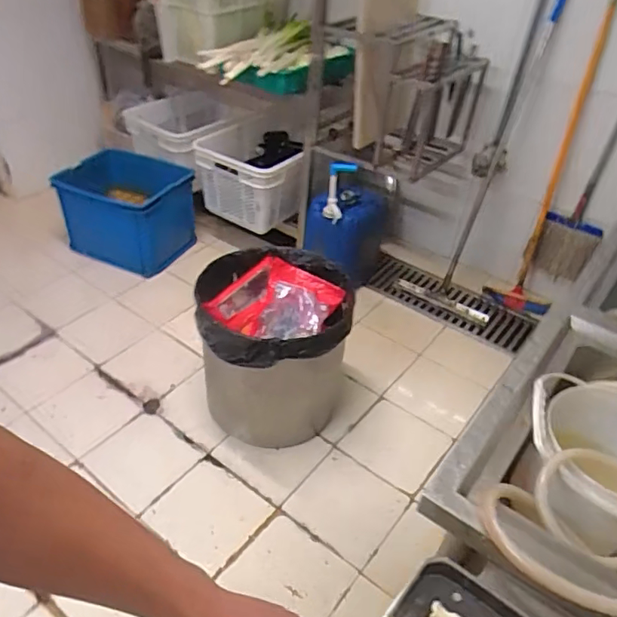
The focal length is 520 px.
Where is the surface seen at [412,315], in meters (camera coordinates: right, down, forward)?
(0.438, 0.034, 2.257)

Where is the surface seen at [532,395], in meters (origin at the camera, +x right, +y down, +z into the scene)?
(0.380, 0.150, 0.908)

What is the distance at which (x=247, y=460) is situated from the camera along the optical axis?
5.332ft

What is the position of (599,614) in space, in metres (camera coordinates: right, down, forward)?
(0.350, 0.370, 0.633)

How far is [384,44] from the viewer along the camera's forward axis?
1673mm

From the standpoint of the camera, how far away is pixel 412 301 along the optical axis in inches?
91.29

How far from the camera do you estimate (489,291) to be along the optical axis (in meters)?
2.363

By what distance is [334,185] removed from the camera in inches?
83.12

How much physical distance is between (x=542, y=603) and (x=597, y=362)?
52.9cm

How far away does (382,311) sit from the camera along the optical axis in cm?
222.1

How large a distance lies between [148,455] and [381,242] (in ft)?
4.714

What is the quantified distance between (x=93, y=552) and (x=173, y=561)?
0.218 feet

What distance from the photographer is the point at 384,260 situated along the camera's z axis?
2487 millimetres

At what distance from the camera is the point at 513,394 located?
916 millimetres

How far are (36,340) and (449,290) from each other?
173.6 cm

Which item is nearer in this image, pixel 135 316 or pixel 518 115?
pixel 135 316

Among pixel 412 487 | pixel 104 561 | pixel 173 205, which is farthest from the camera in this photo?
pixel 173 205

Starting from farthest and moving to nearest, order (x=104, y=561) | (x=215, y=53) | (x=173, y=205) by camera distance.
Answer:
(x=173, y=205) > (x=215, y=53) > (x=104, y=561)

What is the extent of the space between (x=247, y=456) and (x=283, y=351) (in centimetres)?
44.8

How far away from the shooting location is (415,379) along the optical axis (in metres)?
1.961

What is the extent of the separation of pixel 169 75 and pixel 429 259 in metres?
1.384

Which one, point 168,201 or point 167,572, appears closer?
point 167,572

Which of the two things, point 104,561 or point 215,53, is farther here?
point 215,53
